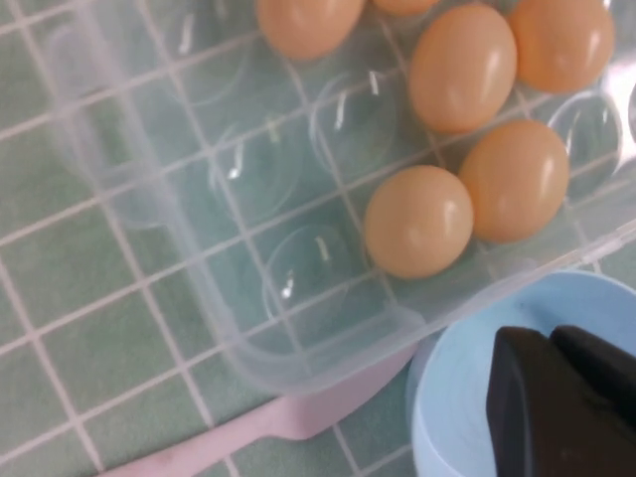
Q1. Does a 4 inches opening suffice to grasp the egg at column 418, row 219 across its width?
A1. yes

